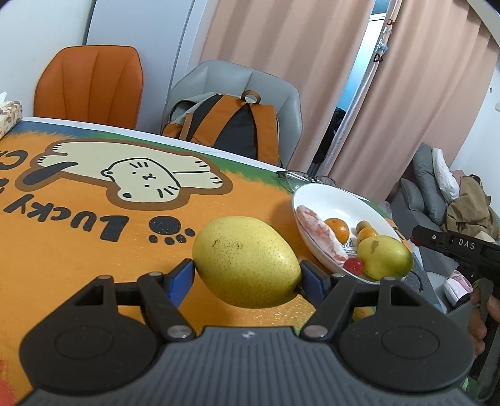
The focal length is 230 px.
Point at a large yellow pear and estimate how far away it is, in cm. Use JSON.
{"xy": [243, 261], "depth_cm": 12.4}
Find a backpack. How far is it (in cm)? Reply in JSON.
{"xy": [226, 123], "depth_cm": 65.4}
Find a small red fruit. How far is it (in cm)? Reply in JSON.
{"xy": [355, 265], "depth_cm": 25.6}
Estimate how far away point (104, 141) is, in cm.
35.4
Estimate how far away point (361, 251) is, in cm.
26.7
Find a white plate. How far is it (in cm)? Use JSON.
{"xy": [330, 202], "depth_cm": 37.4}
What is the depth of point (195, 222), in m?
0.275
